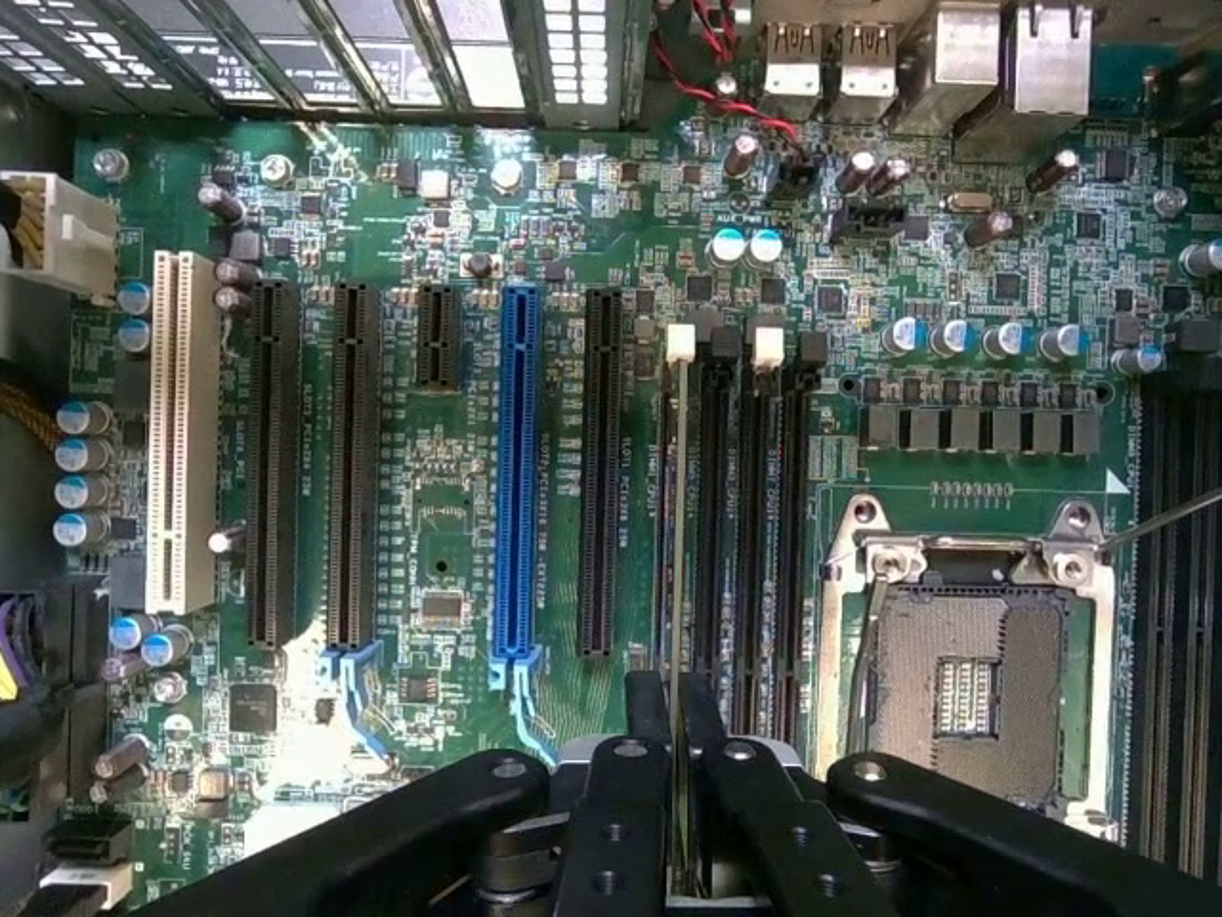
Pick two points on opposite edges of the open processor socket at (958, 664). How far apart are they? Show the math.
Physical size ≈ 7.7 cm
Opposite edges: (817, 662), (1113, 668)
Apparent size = √((1113 − 817)² + (668 − 662)²) = 296 px
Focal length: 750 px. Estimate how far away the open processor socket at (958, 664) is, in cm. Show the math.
Depth = focal length × physical size / apparent size = 750 × 7.7 / 296 = 19.5 cm
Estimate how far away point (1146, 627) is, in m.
0.19
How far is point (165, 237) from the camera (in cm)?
18.9
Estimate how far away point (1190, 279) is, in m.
0.19
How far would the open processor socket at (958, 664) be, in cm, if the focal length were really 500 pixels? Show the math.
Depth = focal length × physical size / apparent size = 500 × 7.7 / 296 = 13.0 cm
